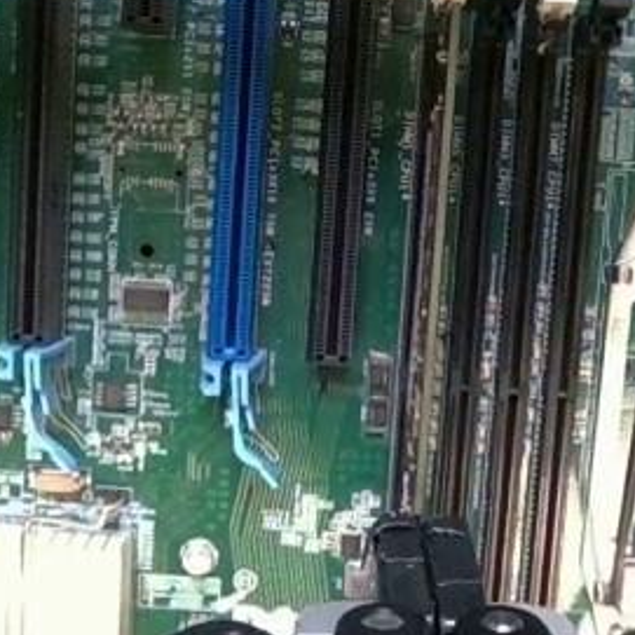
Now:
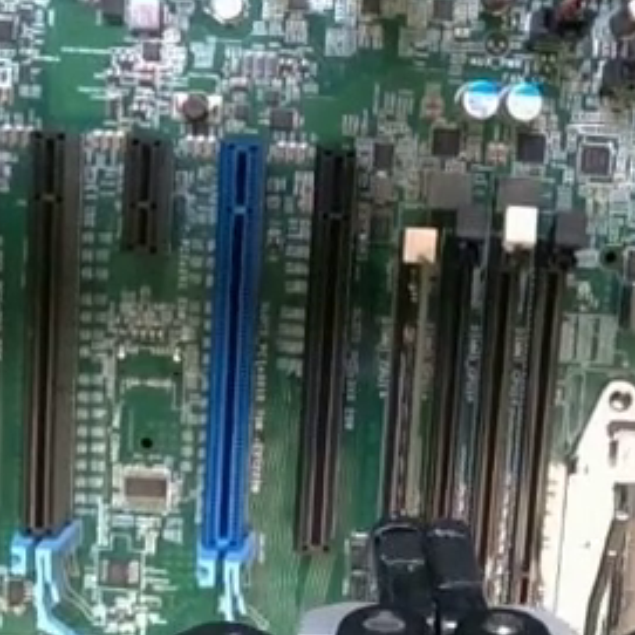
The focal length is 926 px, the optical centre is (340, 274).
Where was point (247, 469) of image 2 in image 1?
[256, 280]
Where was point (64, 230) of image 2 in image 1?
[59, 5]
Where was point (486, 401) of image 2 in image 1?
[519, 205]
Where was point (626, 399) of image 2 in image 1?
out of view
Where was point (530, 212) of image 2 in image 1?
out of view
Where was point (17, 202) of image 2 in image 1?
out of view
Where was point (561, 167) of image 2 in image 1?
out of view
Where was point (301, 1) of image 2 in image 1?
out of view
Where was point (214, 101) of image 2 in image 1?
out of view
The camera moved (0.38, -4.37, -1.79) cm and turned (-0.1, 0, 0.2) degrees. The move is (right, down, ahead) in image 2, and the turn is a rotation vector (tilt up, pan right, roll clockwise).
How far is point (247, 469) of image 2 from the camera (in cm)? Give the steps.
Same point in image 1: (256, 280)
Lens distortion: small
Corrected for the turn = (256, 280) rotated by (0.1, 0, -0.2) degrees = (256, 279)
Shift in y = 279 − 469 = -190 px
Pixels from centre = 279 − 274 = 5 px
Depth = (focal length × move down − pixels from centre × move ahead) ÷ shift = (926 × (-4.37) − 5 × (-1.79)) ÷ (-190) = (-4046.62 − (-8.95)) ÷ (-190) = -4037.67 ÷ (-190) = 21.3 cm
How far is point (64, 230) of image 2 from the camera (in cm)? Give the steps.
Same point in image 1: (59, 5)
Lens distortion: small
Corrected for the turn = (59, 5) rotated by (0.1, 0, -0.2) degrees = (58, 4)
Shift in y = 4 − 230 = -226 px
Pixels from centre = 4 − 274 = -270 px
Depth = (focal length × move down − pixels from centre × move ahead) ÷ shift = (926 × (-4.37) − (-270) × (-1.79)) ÷ (-226) = (-4046.62 − 483.3) ÷ (-226) = -4529.92 ÷ (-226) = 20.0 cm
